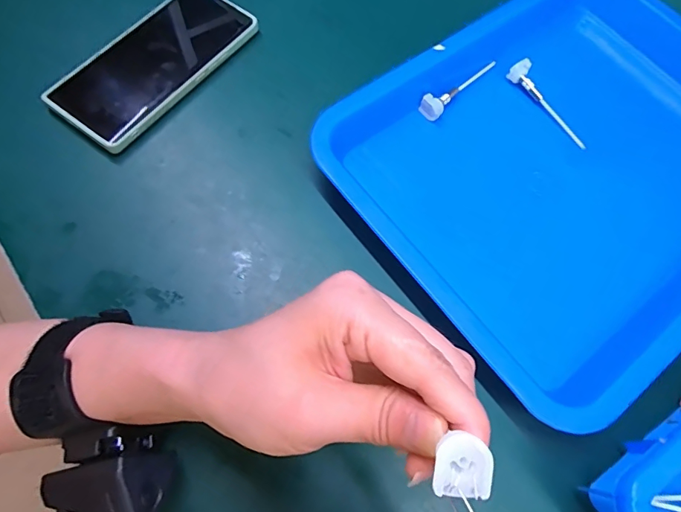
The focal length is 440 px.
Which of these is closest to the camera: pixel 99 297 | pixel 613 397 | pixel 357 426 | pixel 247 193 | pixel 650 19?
pixel 357 426

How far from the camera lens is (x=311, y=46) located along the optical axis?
1.261 ft

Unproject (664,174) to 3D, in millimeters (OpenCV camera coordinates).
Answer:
(241, -60, 329)

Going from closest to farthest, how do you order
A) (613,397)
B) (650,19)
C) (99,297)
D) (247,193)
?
(613,397), (99,297), (247,193), (650,19)

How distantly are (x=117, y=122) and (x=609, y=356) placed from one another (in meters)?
0.36

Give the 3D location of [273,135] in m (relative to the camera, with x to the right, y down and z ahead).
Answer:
(-0.051, -0.092, 0.337)

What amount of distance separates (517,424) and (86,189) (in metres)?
0.33

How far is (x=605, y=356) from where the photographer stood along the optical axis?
0.876 ft

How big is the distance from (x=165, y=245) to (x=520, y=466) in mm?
269

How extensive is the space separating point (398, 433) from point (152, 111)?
0.29m

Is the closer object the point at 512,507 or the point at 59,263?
the point at 512,507

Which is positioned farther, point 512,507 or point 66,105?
point 66,105

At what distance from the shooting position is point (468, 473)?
134 mm

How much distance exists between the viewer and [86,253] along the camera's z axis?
296 millimetres

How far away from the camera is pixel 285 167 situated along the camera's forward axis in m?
0.33

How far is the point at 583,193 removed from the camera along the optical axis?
1.084 feet

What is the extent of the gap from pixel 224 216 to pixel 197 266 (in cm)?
4.1

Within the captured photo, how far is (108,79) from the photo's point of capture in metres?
0.33

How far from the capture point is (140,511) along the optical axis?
20.8cm

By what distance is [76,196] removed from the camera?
0.31m

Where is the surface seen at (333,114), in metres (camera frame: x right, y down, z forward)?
(-0.005, -0.099, 0.311)

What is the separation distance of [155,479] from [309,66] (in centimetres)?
32.1
